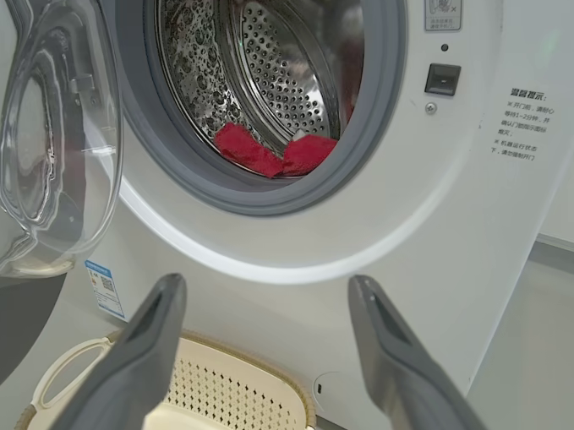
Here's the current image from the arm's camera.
What's the length of the vector from the point at (191,106) to the point at (571,318)? (in inches)
Answer: about 30.1in
For this image, determine the depth of the point at (484,241). (in inches)
Answer: about 13.2in
Camera-to-point at (486,182) range? (in inches)
Answer: about 12.5in
What depth does the camera see the point at (191,106) at? (in inches)
Answer: about 22.0in
What's the distance from my viewpoint to the point at (381,52)? (in inches)
Answer: about 12.7in
Out of the point at (571,318) and the point at (212,297), which one is the farther away?
Answer: the point at (571,318)
What's the camera depth reading for the point at (231,367)? (in inches)
Answer: about 19.1in
